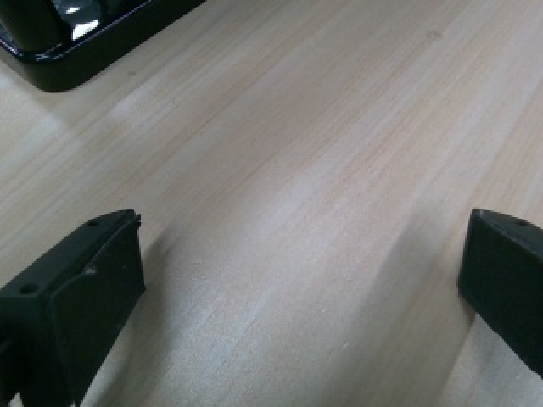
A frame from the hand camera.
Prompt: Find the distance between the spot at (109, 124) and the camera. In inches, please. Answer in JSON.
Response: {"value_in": 4.9}

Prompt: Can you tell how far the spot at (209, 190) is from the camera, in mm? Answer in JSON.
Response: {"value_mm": 113}

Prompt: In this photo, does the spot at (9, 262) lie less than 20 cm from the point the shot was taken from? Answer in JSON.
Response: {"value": true}

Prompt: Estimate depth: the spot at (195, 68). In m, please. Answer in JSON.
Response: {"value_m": 0.137}

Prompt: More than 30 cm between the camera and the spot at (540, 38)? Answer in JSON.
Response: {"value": false}

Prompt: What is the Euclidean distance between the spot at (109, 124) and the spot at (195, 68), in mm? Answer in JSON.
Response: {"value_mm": 38}

